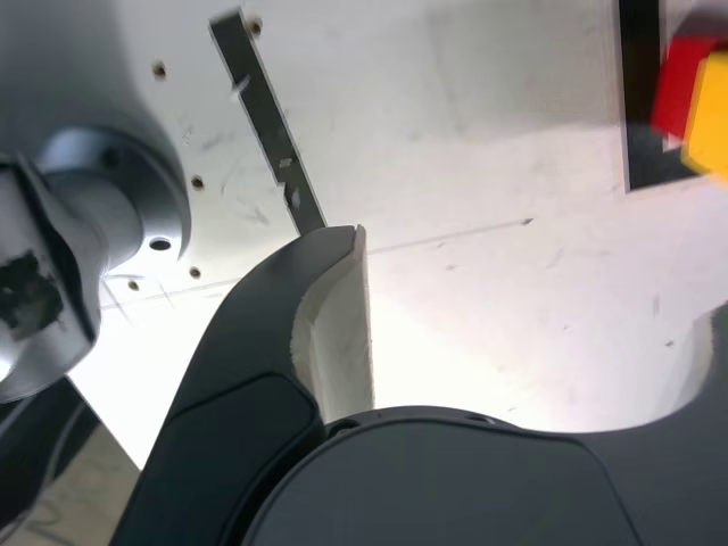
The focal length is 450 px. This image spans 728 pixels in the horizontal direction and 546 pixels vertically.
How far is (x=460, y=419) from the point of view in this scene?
6.1 cm

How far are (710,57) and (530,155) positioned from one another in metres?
0.083

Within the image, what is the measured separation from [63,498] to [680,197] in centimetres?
258.1

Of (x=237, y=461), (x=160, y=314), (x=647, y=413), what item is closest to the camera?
(x=237, y=461)

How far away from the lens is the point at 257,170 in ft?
0.892

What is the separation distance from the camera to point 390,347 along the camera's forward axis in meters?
0.320

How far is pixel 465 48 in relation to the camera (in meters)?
0.218

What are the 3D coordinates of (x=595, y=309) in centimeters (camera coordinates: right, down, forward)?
(14.6, 2.3, 27.4)

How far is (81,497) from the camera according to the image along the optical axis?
1.970 m

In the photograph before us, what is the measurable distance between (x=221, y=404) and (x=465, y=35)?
21.3cm

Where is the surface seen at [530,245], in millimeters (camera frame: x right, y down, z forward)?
(100, -17, 262)

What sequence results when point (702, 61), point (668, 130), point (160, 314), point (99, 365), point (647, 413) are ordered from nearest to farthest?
point (702, 61) → point (668, 130) → point (647, 413) → point (160, 314) → point (99, 365)

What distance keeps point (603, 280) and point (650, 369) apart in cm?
7.6

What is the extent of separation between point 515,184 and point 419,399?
0.179 meters

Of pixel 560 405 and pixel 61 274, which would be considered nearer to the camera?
pixel 61 274

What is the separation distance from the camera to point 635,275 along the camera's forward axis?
0.259 meters

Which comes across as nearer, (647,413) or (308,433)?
(308,433)

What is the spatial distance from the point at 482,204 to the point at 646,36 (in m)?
0.106

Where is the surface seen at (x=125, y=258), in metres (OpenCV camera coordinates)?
(-0.153, -0.010, 0.287)

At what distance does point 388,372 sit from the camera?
332 millimetres

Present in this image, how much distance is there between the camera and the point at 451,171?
0.249 m

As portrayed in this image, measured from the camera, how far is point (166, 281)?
331mm
